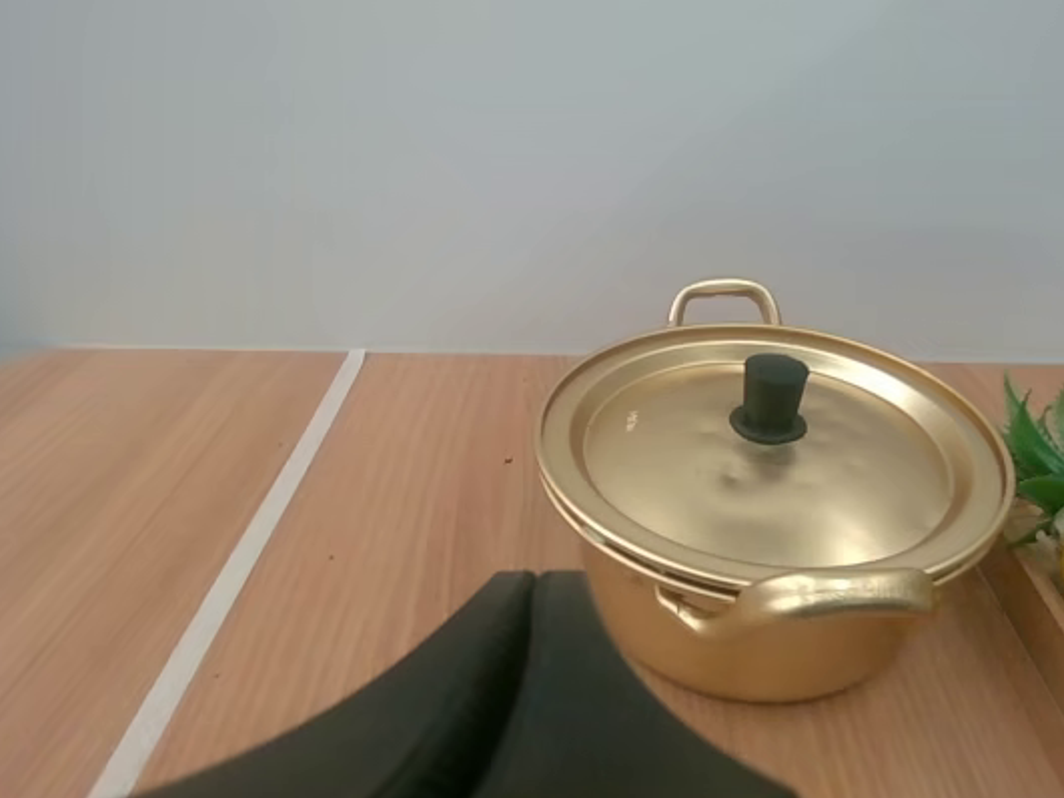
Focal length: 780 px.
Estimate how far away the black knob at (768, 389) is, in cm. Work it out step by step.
Actual size ≈ 3.2 cm
Endpoints: (767, 444), (770, 354)
Size in the image = sqrt((770 - 767)^2 + (444 - 354)^2) = 90 px
Distance = focal length * actual size / size in the image = 780 * 3.2 / 90 = 27.7 cm
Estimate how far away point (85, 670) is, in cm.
27.6
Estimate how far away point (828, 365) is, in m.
0.342
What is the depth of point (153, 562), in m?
0.324
